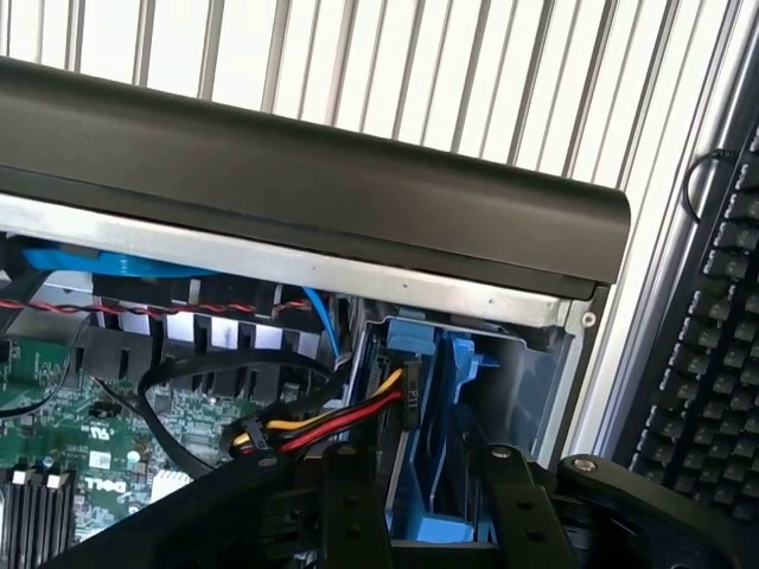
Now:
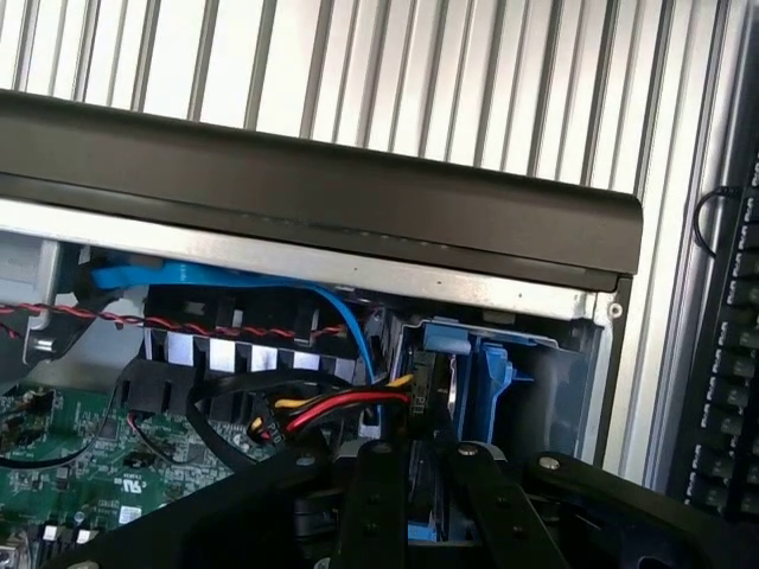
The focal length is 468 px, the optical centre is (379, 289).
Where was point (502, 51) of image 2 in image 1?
out of view
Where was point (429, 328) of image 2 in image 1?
[394, 325]
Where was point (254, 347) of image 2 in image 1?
[214, 319]
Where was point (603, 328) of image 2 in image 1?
[573, 337]
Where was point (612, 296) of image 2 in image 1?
[587, 305]
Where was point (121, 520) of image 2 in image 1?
[91, 464]
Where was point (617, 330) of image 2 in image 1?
[588, 337]
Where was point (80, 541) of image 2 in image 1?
[50, 485]
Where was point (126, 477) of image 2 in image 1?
[93, 424]
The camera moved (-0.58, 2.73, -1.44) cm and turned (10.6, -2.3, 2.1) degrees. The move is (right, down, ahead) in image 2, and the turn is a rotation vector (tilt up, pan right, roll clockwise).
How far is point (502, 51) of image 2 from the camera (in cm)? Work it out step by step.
In image 1: out of view, so can't triangulate
Depth ~ 33.3 cm
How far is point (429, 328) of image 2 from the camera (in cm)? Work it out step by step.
In image 1: (394, 325)
Lens distortion: small
Without the rotation = (394, 325) rotated by (-10.6, 2.3, -2.1) degrees = (417, 414)
Parallax in y = 414 - 328 = 86 px
Pixels from centre = 414 - 289 = 125 px
Depth = (focal length * move down - pixels from centre * move ahead) / parallax = (468 * 2.73 - 125 * (-1.44)) / 86 = (1277.64 - (-180)) / 86 = 1457.64 / 86 = 16.9 cm
